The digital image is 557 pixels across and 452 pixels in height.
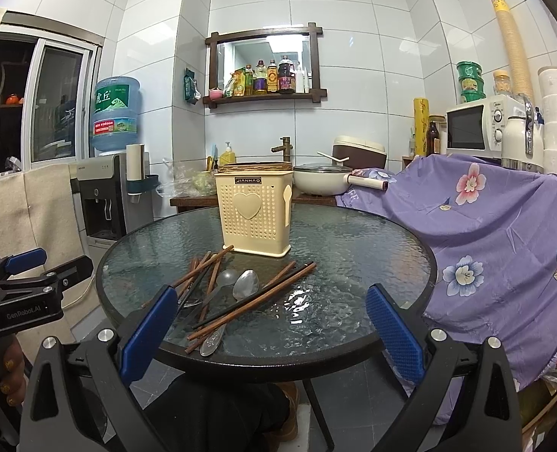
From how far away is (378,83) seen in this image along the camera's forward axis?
117.7 cm

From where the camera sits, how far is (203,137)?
4.585 feet

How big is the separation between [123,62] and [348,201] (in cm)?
153.8

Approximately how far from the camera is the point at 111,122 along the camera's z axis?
0.822 m

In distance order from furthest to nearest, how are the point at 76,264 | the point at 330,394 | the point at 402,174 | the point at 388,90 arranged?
1. the point at 388,90
2. the point at 402,174
3. the point at 330,394
4. the point at 76,264

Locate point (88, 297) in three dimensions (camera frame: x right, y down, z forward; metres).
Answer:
(-1.080, 0.426, 0.960)

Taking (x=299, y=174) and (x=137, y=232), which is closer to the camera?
(x=137, y=232)

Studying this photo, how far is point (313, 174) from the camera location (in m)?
0.975

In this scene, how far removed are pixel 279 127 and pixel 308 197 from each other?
1.920 ft

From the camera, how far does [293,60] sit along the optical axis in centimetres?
120.9

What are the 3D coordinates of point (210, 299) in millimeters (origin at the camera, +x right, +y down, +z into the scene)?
(-95, 104, 308)

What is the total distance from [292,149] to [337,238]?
974 mm

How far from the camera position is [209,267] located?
0.396 m

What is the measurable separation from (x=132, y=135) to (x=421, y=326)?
1.294 meters

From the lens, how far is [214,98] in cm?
124.6

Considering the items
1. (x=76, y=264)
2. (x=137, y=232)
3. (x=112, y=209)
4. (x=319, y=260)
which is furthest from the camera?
(x=112, y=209)

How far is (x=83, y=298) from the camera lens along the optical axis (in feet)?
3.006

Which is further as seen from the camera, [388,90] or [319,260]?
[388,90]

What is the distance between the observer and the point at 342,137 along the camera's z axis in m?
1.148

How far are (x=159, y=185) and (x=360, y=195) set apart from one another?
945 millimetres

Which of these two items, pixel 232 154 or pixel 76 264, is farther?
pixel 232 154

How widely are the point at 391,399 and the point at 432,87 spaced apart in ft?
5.471

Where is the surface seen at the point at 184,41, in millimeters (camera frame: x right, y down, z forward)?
(-533, -1056, 942)
